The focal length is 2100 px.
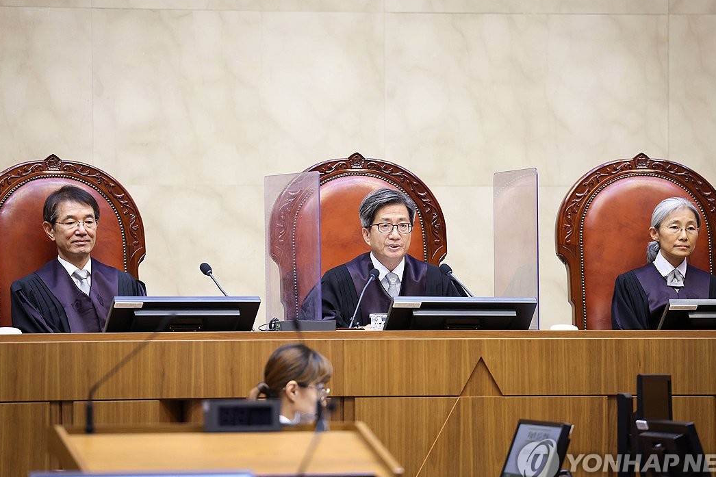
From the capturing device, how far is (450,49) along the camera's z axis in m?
9.93

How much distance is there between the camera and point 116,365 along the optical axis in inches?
210

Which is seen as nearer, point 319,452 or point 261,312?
point 319,452

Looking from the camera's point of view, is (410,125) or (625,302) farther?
(410,125)

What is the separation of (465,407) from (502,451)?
0.15 meters

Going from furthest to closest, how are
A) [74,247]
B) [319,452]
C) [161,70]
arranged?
[161,70] → [74,247] → [319,452]

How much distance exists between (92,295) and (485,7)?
3.47 metres

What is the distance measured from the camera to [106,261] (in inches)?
299

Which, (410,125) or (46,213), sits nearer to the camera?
(46,213)

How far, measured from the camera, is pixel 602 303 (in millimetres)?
7952

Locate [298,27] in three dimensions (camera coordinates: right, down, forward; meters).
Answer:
(-0.28, -0.98, 9.79)

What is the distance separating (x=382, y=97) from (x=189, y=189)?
1.01 m

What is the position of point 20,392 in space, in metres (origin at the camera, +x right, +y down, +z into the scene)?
(-0.85, 0.39, 5.26)

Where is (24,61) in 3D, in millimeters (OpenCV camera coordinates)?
(-1511, -804, 9523)

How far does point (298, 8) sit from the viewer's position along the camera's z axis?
9.79 meters

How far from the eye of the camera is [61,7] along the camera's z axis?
376 inches

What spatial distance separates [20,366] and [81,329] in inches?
67.4

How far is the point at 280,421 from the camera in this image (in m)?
3.80

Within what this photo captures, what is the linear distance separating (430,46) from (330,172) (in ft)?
7.02

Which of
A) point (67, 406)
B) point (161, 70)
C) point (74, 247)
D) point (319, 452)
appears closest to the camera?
point (319, 452)

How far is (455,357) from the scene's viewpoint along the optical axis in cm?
552

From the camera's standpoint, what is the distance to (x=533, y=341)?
5.58 metres

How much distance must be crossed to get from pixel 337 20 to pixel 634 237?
7.88 ft
